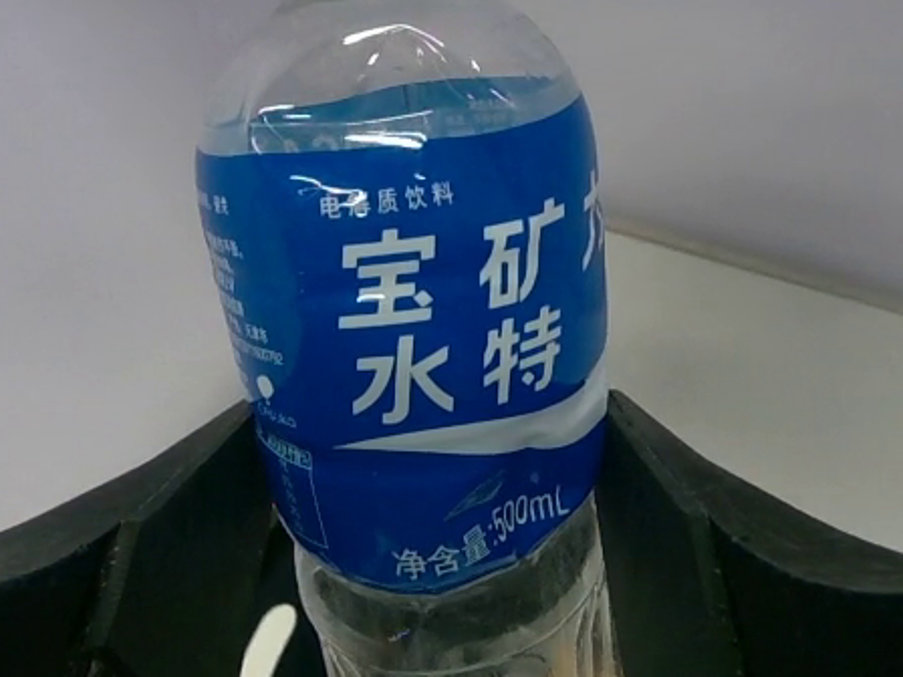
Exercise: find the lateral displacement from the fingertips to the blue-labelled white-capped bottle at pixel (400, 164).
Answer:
0.2 cm left
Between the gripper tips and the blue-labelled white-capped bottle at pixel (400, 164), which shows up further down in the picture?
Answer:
the gripper tips
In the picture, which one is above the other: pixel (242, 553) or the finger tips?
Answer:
the finger tips
